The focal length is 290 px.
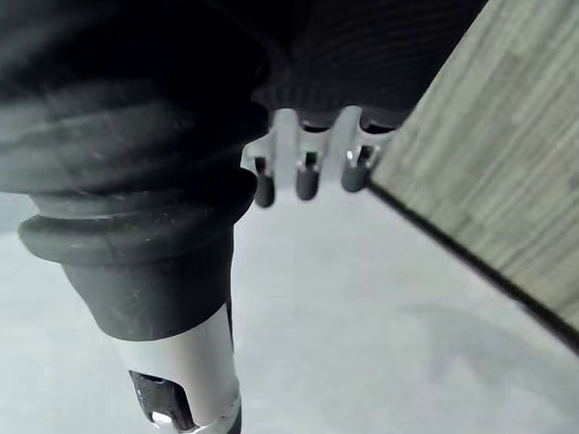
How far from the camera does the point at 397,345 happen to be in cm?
42.5

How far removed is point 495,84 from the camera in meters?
0.55

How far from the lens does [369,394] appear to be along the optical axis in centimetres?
36.4

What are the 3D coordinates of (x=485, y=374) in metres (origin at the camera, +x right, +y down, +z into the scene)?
(0.294, 0.237, 0.436)

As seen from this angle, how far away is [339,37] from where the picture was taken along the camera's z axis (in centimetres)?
6.6

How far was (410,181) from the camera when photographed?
0.72m

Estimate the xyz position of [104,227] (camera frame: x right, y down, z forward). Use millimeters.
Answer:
(-32, 2, 51)

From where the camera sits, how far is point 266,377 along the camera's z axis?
0.34 m

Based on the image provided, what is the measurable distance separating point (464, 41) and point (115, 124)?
71.2 cm

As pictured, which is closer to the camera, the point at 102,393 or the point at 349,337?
the point at 102,393

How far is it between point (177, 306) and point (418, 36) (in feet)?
0.26

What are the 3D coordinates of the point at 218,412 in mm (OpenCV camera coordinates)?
(-21, 58, 84)

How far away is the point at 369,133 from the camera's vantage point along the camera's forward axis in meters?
0.13

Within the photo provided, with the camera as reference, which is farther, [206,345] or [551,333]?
[551,333]

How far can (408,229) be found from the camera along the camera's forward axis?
637 millimetres

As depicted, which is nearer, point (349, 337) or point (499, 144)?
point (349, 337)

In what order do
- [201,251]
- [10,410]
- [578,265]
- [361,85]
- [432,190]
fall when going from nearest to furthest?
[201,251] < [361,85] < [10,410] < [578,265] < [432,190]

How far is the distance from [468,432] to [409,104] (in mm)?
456

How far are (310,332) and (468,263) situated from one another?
16.04 inches

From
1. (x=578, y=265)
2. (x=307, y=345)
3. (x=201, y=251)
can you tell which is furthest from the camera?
(x=578, y=265)

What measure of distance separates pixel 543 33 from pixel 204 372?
674 millimetres

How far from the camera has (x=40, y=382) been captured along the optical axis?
274 millimetres

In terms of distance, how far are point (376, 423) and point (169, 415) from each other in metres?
0.35
